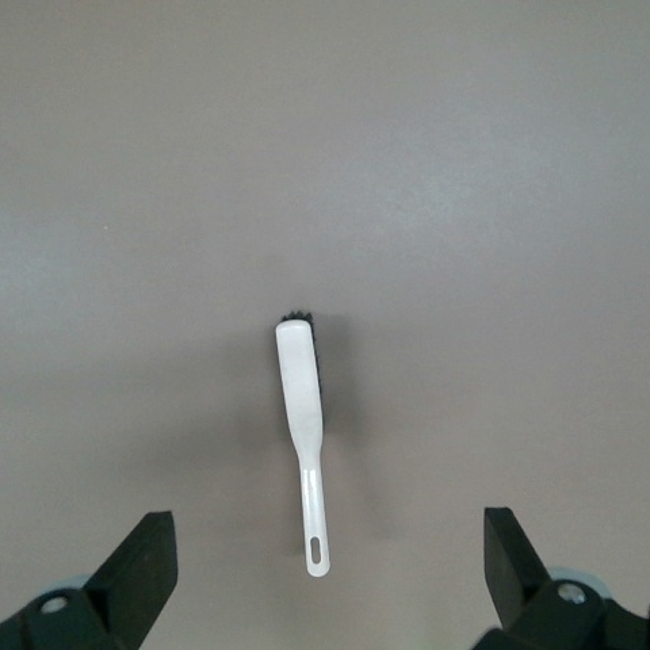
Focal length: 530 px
The brush handle near 312,474 lies to the gripper's left.
The approach-axis offset between the TCP and the brush handle near 312,474 is 40 centimetres.
